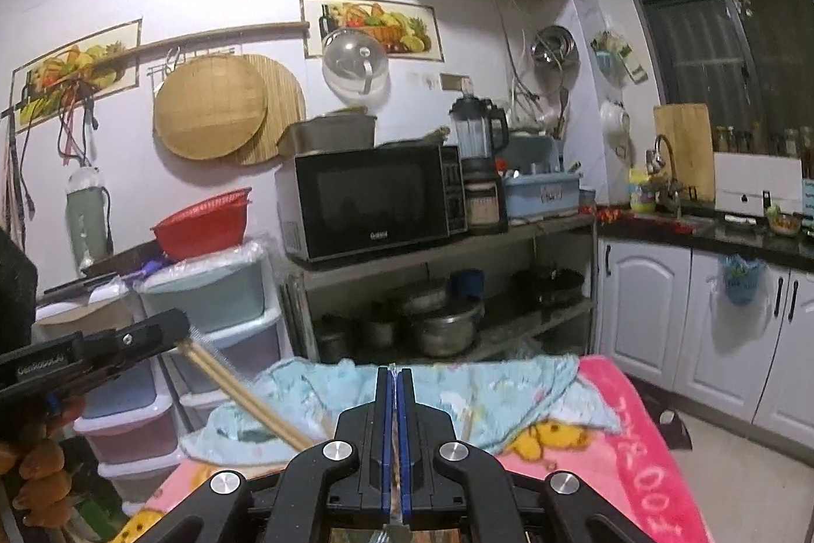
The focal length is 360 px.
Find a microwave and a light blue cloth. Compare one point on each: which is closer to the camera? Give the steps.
Microwave: at (401, 194), depth ≈ 89.0 cm
Light blue cloth: at (491, 401), depth ≈ 57.0 cm
Depths: 57.0 < 89.0
Closer to the camera: light blue cloth
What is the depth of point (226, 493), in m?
0.06
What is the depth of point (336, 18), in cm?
104.2
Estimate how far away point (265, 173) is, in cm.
107.2
